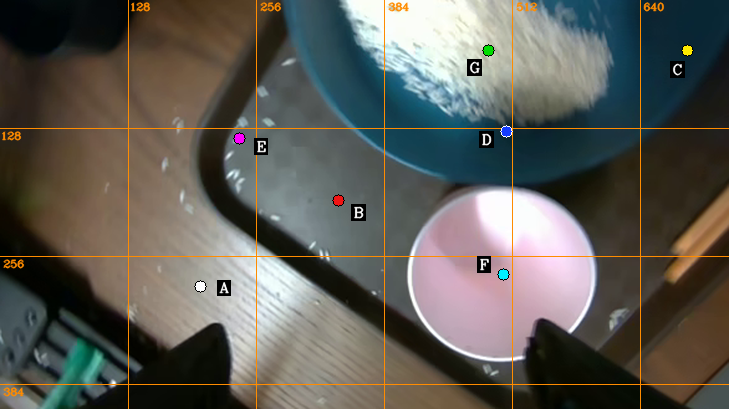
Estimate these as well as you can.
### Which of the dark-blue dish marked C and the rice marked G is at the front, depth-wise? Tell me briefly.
Should be the dark-blue dish.

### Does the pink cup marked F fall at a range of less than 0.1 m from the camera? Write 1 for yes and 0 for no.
0

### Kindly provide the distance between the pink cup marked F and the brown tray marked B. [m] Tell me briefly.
About 0.111 m apart.

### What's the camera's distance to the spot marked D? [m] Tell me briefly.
0.232 m from the camera.

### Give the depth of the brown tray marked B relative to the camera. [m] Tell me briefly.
Roughly 0.255 m.

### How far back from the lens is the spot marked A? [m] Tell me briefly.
Roughly 0.280 m.

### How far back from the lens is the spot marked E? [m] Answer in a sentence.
It's roughly 0.256 m from the lens.

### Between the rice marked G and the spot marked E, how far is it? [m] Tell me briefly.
roughly 0.158 m

